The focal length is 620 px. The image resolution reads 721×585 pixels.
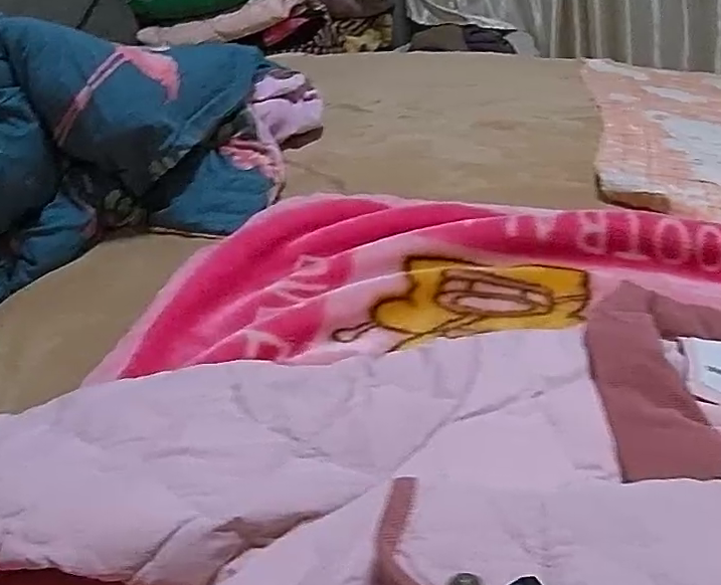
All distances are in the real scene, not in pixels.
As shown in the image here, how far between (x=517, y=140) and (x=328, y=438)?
699 millimetres

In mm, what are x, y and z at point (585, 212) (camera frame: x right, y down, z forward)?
(216, -82, 561)

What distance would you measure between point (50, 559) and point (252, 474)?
0.117 meters

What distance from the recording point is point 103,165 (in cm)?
72.2

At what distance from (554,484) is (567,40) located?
2.440 metres

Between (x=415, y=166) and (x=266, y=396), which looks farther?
(x=415, y=166)

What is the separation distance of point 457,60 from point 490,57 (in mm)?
95

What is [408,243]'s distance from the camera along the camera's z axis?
0.574 metres

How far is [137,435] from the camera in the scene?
0.347 m

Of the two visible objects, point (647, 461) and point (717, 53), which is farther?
point (717, 53)

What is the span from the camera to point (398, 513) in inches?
10.60

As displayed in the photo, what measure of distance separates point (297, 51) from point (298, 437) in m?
1.812

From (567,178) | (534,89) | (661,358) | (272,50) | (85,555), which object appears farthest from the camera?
(272,50)

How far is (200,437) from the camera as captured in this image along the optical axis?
342 mm

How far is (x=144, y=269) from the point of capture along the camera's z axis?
67.6cm

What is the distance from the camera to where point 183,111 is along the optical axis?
2.416 ft

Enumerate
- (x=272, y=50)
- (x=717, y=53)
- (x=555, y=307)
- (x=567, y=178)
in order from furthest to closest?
1. (x=717, y=53)
2. (x=272, y=50)
3. (x=567, y=178)
4. (x=555, y=307)

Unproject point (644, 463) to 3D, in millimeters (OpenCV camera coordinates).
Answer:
(162, 86, 310)

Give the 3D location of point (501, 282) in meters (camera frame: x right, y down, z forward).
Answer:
(0.123, -0.011, 0.532)

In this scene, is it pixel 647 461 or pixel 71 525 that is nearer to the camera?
pixel 71 525

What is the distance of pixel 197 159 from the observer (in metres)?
0.766

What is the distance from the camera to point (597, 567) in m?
0.232

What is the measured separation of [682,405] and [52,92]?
703mm
